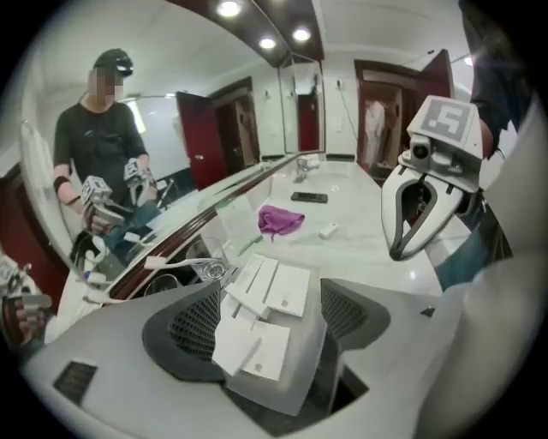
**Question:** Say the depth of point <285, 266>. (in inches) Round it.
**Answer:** around 9 in

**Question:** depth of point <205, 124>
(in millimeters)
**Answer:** around 1462 mm

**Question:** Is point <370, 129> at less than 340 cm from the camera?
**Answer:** yes

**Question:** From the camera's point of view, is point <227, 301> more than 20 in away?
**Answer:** no

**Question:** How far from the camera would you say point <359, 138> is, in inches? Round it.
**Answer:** around 43 in

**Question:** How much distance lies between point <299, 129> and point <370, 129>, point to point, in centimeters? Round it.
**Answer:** around 182 cm

